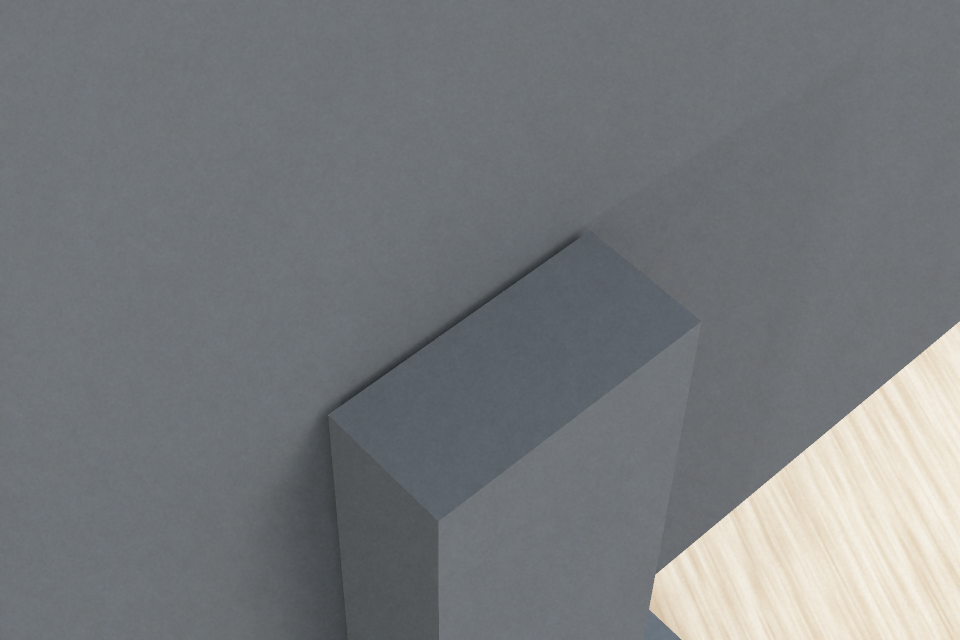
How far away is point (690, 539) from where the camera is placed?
438 millimetres

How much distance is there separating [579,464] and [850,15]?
3.80 inches

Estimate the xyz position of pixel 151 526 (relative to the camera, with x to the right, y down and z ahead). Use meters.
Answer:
(-0.047, 0.030, 0.260)

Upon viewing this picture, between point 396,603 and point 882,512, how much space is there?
330 mm

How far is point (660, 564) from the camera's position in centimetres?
43.4

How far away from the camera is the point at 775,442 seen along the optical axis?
1.438ft

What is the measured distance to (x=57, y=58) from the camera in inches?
7.46

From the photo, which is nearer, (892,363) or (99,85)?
(99,85)

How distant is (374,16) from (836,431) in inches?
16.46

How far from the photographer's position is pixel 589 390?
27.7 centimetres

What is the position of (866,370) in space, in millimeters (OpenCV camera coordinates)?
(96, 13, 454)

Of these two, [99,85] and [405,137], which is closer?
[99,85]

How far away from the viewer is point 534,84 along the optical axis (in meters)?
0.259

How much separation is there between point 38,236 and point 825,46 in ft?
0.538

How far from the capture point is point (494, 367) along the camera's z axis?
279mm

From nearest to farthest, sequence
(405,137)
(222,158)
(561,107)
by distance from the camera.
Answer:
(222,158) → (405,137) → (561,107)

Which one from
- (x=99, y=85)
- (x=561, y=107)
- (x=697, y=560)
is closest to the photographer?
(x=99, y=85)

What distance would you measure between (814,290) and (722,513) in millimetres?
75

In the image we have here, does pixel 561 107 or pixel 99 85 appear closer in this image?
pixel 99 85

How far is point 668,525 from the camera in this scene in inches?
16.56

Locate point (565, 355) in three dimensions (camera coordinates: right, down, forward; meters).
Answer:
(0.013, 0.005, 0.281)

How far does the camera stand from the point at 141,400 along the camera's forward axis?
9.41 inches

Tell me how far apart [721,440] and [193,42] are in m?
0.232
